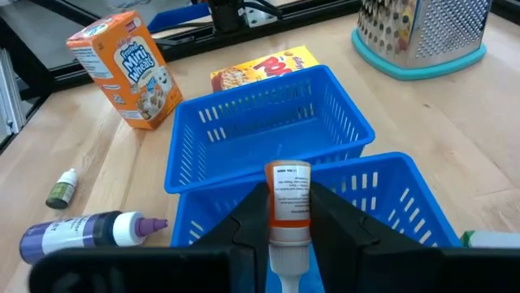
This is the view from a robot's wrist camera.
Tell me how far into the scene the orange label near x=112, y=47 sits, measured from the camera.
Answer:
About 272 mm.
Can the hand, opened 200 mm, get around the orange label near x=112, y=47?
Answer:
yes
